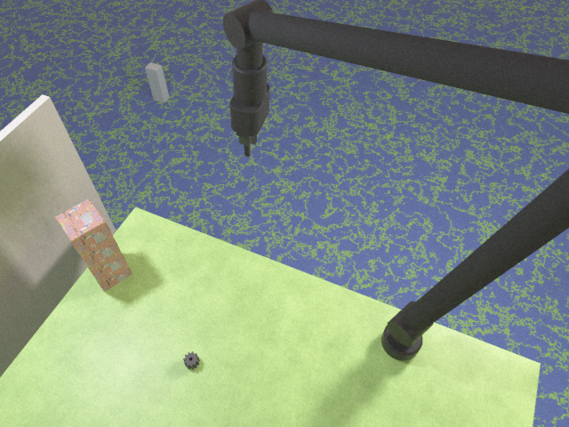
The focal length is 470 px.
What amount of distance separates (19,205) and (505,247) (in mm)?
907

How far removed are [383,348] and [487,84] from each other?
0.603 meters

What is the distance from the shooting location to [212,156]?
2.511 m

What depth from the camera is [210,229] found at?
2.216 meters

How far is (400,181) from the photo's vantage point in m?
2.405

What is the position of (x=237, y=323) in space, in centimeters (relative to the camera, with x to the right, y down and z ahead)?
(-9.6, 22.4, 94.5)

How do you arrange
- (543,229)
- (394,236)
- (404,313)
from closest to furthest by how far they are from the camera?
1. (543,229)
2. (404,313)
3. (394,236)

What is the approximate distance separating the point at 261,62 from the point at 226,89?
2.176m

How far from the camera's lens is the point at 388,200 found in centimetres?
232.8

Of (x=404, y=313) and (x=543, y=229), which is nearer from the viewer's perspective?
(x=543, y=229)

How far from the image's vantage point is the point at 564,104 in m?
0.403

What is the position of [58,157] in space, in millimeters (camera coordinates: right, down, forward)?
(-505, -124, 1012)

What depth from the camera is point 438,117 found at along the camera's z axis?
2.692m

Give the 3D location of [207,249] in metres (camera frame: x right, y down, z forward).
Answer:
(-0.176, 0.082, 1.052)

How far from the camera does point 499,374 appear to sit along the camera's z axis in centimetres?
88.9

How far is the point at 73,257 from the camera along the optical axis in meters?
1.175

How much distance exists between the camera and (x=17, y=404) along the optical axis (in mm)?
843

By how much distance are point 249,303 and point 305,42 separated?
56.0 cm

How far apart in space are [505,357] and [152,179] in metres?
1.922

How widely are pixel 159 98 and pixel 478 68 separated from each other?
8.381ft

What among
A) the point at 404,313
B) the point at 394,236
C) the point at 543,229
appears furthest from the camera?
the point at 394,236
